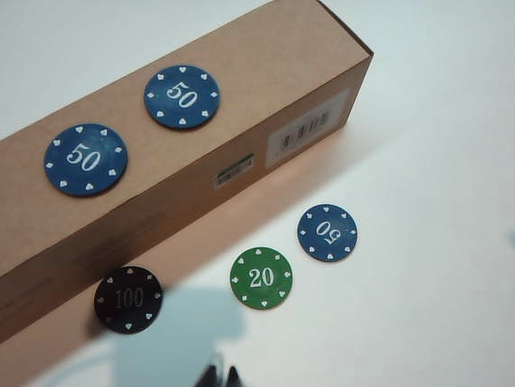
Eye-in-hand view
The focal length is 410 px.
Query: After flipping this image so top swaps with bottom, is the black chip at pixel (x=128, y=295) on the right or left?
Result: Left.
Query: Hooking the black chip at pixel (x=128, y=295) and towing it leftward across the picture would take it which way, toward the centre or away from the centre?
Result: Away from the centre.
